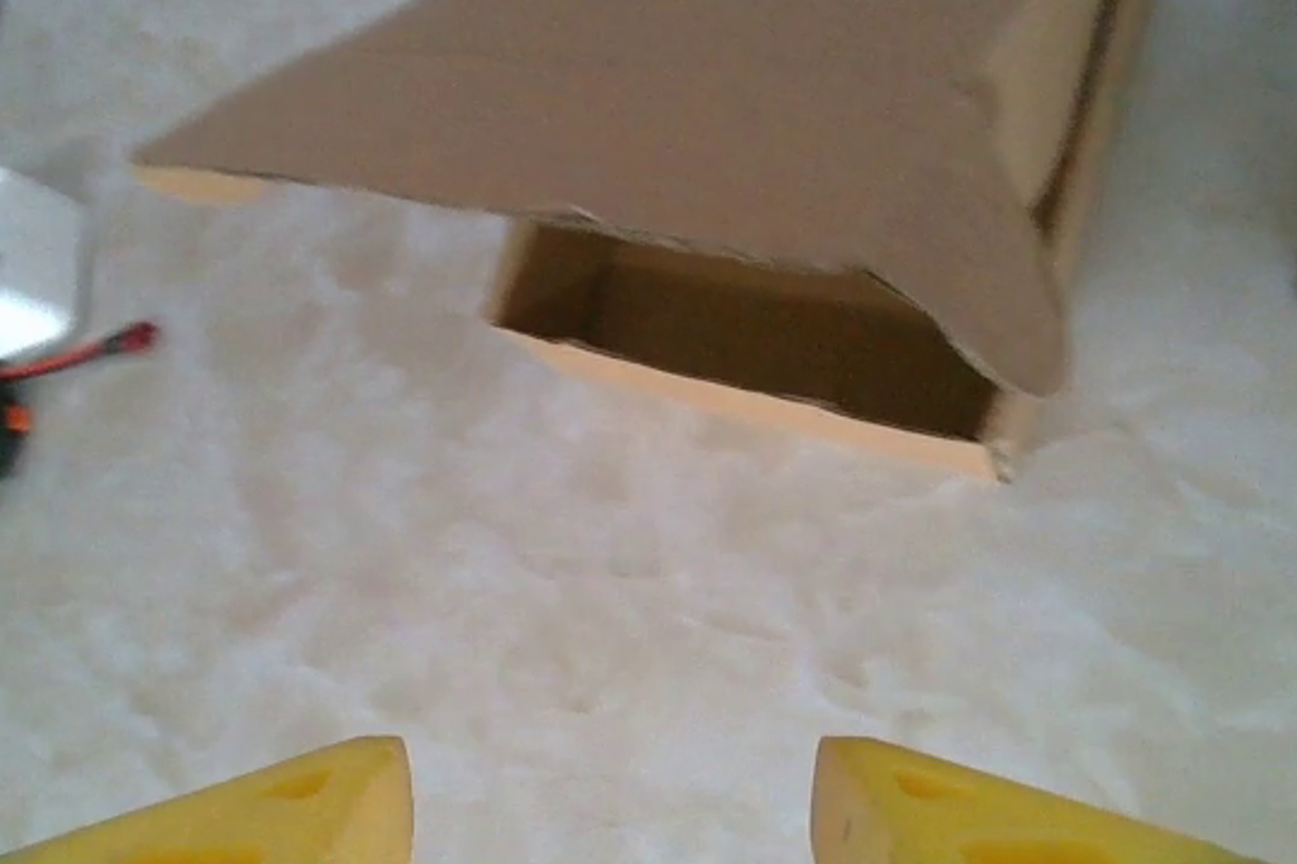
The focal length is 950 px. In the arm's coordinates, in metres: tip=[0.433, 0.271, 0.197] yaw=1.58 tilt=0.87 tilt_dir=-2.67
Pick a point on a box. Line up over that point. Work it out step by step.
Box: pixel (785, 114)
Spot straight below the gripper: (931, 744)
Offset right in the image ~ 0.014 m (measured parallel to the ground, though from here the point appears left of the landing spot)
Offset up in the image ~ 0.093 m
Image right, in the arm's axes = (cos(yaw), sin(yaw)) = (cos(1.58), sin(1.58)) = (-0.009, 1.000)
Image up, in the arm's axes = (-sin(yaw), cos(yaw)) = (-1.000, -0.009)
Move = offset right * image right + offset up * image up = 0.014 * (-0.009, 1.000) + 0.093 * (-1.000, -0.009) = (-0.093, 0.013) m
Target = tip + move = (0.433, 0.271) + (-0.093, 0.013) = (0.340, 0.284) m
Length of the move = sqrt((-0.093)**2 + 0.013**2) = 0.094 m
Lined up already (within 0.02 m)? 0.094 >= 0.02, so no
